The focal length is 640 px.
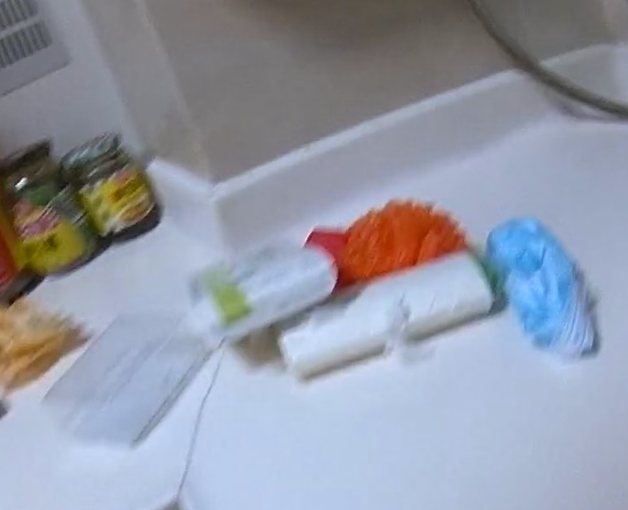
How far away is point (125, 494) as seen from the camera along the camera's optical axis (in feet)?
0.94

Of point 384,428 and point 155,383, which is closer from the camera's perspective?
point 384,428

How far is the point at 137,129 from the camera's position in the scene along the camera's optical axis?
0.64 metres

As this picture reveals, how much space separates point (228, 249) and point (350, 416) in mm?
218

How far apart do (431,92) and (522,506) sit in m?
0.40

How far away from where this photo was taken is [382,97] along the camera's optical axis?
0.52 meters

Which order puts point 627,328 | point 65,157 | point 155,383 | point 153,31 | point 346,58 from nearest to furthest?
point 627,328
point 155,383
point 153,31
point 346,58
point 65,157

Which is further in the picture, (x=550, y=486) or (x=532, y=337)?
(x=532, y=337)

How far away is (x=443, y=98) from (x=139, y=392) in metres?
0.35

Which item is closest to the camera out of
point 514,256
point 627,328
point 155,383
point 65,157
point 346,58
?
point 627,328

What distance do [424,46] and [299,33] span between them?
0.12 metres

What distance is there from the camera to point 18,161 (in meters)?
0.55

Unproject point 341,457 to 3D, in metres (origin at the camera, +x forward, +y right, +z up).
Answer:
(0.271, 0.012, -0.086)

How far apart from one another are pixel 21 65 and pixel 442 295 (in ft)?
1.60

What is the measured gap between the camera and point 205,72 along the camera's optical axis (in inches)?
17.83

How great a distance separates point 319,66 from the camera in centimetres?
49.1

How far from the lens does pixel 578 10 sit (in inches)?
23.65

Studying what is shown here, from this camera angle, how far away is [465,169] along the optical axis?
53.8 centimetres

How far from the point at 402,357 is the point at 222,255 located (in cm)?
21.0

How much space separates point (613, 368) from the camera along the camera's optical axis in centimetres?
27.4

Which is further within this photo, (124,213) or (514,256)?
(124,213)

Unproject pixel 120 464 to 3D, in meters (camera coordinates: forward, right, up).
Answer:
(0.308, -0.098, -0.105)

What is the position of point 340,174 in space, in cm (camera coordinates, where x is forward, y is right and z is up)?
(50.7, 2.1, 6.3)
